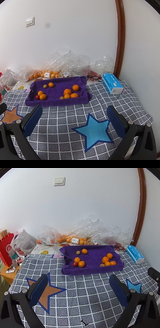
Where along the depth axis is the small yellowish fruit @ (61,97), counting from the camera?
A. 369 mm
B. 1466 mm
C. 736 mm
=> A.
Depth reading at the small greenish fruit @ (44,86)?
A. 219 mm
B. 458 mm
C. 2002 mm
D. 957 mm
=> B.
I want to know how far the small red fruit @ (37,97) is from the camera.
A. 261 mm
B. 366 mm
=> B.
Can you measure the blue tissue box @ (112,84) to the small yellowish fruit @ (61,97)?
A. 595 mm
B. 288 mm
=> B.
How far is the blue tissue box @ (112,84) from where the picture was taken?
A. 217 mm
B. 412 mm
=> B.
Which of the spot at pixel (128,100) and the blue star @ (93,131) is the camera farther from?
A. the spot at pixel (128,100)
B. the blue star @ (93,131)
=> A.
